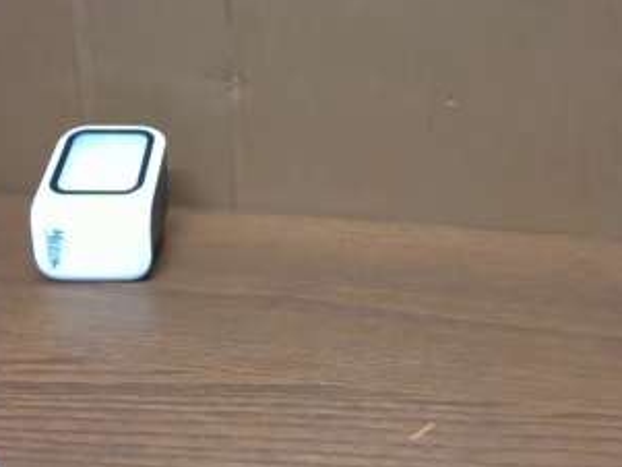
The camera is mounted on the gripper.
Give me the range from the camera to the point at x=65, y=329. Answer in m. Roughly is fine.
Approx. 0.47 m
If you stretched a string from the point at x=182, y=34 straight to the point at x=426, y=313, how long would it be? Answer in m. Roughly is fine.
Approx. 0.33 m
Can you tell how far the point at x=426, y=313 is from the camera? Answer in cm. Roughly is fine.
Approx. 49 cm
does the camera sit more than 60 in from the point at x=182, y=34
No
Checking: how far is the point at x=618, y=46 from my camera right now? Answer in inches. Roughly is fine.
Approx. 22 in
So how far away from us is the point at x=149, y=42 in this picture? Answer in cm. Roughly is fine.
Approx. 62 cm
